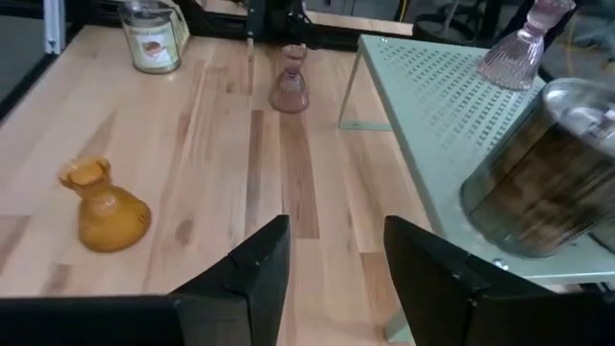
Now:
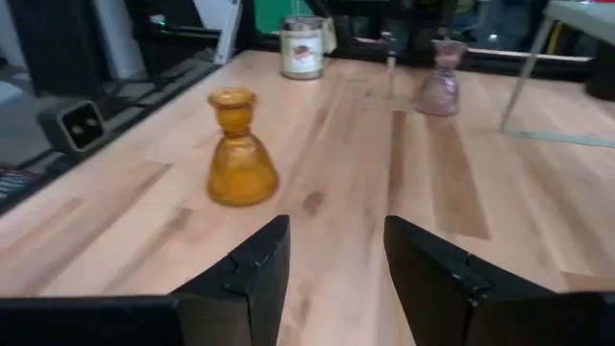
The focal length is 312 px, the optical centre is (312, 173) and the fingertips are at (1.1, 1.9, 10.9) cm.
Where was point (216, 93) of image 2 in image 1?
[69, 170]
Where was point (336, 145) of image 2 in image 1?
[201, 162]
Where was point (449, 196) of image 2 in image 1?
[293, 203]
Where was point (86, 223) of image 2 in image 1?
out of view
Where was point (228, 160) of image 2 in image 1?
[95, 214]
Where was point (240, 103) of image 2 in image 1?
[93, 180]
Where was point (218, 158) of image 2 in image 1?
[84, 214]
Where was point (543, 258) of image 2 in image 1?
[350, 245]
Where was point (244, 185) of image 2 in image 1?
[116, 229]
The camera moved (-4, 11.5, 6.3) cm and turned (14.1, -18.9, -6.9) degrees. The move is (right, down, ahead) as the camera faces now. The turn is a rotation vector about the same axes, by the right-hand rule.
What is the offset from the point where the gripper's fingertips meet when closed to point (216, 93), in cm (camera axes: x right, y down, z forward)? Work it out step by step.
Match in image 1: (69, 170)
Lens distortion: small
With the camera's turn undone = (69, 170) rotated by (-14.1, 18.9, 6.9) degrees = (200, 223)
Disparity in y = 223 − 93 = 130 px
Pixels from centre = 223 − 173 = 50 px
Depth = (focal length × move down − pixels from centre × move ahead) / disparity = (312 × 11.5 − 50 × 6.3) / 130 = (3588 − 315) / 130 = 3273 / 130 = 25.2 cm
Right of the camera = (x − centre x) × depth / focal length = (216 − 312) × 25.2 / 312 = -7.8 cm
Down from the camera = (y − centre y) × depth / focal length = (93 − 173) × 25.2 / 312 = -6.5 cm
From the fingertips = (right, down, depth) − fingertips = (-7.8, -6.5, 25.2) − (1.1, 1.9, 10.9) = (-8.9, -8.4, 14.3) cm
Would closing now pinch that exact spot? no
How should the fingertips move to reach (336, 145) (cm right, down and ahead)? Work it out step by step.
Match in image 1: (201, 162)
Lens distortion: small
With the camera's turn undone = (201, 162) rotated by (-14.1, 18.9, 6.9) degrees = (305, 232)
Disparity in y = 232 − 145 = 87 px
Pixels from centre = 232 − 173 = 59 px
Depth = (focal length × move down − pixels from centre × move ahead) / disparity = (312 × 11.5 − 59 × 6.3) / 87 = (3588 − 371.7) / 87 = 3216.3 / 87 = 37.0 cm
Right of the camera = (x − centre x) × depth / focal length = (336 − 312) × 37.0 / 312 = 2.8 cm
Down from the camera = (y − centre y) × depth / focal length = (145 − 173) × 37.0 / 312 = -3.3 cm
From the fingertips = (right, down, depth) − fingertips = (2.8, -3.3, 37.0) − (1.1, 1.9, 10.9) = (1.7, -5.2, 26.1) cm
Would closing now pinch that exact spot? no
